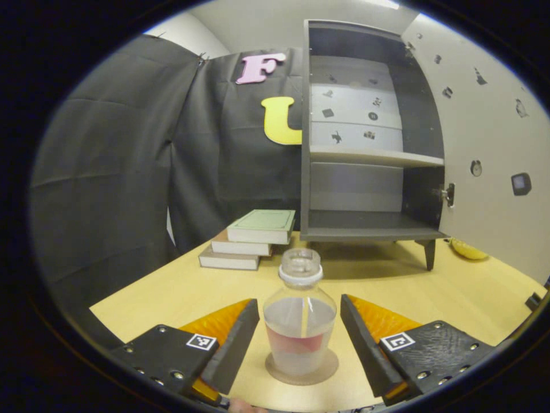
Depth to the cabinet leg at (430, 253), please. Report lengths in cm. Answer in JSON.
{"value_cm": 34.5}

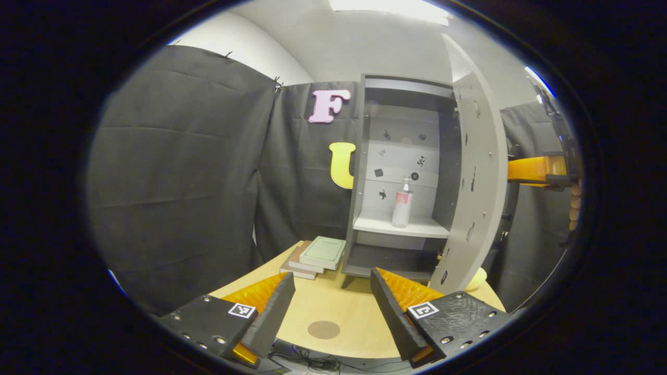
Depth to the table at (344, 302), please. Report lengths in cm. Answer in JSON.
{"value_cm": 52.0}

